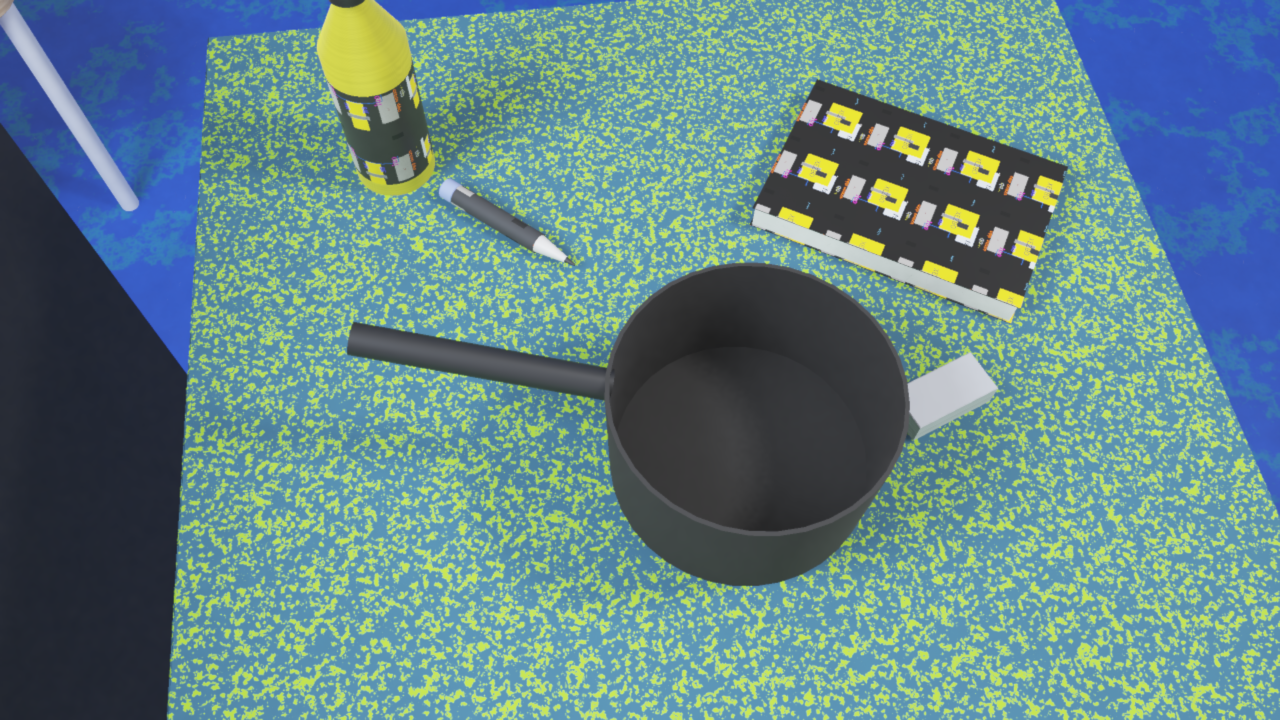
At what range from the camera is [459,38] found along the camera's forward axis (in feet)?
3.336

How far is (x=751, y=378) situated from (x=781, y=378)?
0.076 feet

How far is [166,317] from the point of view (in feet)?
5.612

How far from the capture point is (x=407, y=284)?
890mm

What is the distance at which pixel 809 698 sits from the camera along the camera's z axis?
2.433ft

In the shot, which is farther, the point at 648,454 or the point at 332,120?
the point at 332,120

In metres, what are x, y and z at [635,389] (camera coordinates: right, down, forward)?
(-0.003, 0.022, 0.837)

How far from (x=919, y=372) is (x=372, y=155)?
0.467 metres

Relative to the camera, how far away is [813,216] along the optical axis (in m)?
0.899

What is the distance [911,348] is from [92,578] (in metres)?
0.888

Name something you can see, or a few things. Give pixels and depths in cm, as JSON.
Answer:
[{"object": "pot", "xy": [723, 414], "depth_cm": 83.6}, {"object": "book", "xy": [911, 199], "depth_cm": 90.9}]

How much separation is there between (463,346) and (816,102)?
1.379ft

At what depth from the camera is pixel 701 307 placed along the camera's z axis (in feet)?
2.638

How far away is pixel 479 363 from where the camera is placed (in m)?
0.712

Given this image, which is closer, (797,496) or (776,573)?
(776,573)

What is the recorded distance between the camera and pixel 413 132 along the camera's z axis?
2.890 ft

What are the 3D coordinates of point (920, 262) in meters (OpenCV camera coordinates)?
(0.224, -0.078, 0.880)

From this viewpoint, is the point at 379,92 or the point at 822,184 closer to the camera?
the point at 379,92
